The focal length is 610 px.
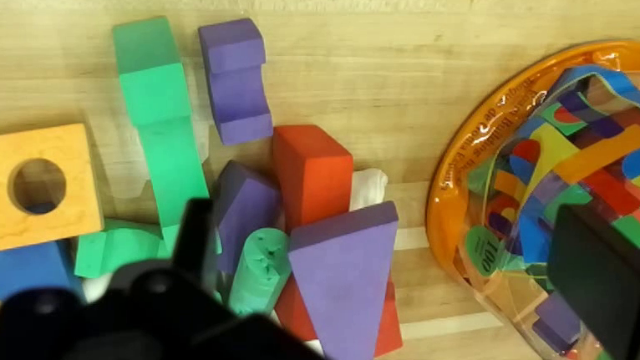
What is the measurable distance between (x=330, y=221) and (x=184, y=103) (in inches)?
5.16

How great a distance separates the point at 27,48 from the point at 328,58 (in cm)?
20.9

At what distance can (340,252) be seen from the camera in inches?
15.57

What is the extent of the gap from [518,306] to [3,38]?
0.453 meters

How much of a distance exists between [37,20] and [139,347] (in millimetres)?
327

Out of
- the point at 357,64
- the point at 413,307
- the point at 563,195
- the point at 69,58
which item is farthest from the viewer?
the point at 413,307

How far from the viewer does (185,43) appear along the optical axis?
0.413 meters

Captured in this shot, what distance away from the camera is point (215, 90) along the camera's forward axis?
410 millimetres

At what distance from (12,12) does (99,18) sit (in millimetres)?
52

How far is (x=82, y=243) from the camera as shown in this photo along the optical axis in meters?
0.430

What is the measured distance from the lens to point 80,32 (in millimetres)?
384

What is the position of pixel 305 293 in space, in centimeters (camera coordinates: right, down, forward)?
(-1.0, 7.4, 40.3)

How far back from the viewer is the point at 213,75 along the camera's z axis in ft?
1.303

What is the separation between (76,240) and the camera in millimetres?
435

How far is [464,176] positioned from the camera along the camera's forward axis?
1.786 ft

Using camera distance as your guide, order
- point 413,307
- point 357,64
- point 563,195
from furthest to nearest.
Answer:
point 413,307 > point 357,64 > point 563,195

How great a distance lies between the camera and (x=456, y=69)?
0.503m

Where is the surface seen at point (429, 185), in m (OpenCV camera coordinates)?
(0.098, 0.005, 0.568)

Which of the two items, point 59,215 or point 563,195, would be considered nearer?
point 59,215

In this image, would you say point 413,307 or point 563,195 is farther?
point 413,307

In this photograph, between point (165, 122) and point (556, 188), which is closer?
point (165, 122)

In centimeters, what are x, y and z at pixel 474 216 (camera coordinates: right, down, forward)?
(13.4, 3.1, 54.6)

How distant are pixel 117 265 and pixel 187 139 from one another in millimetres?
118
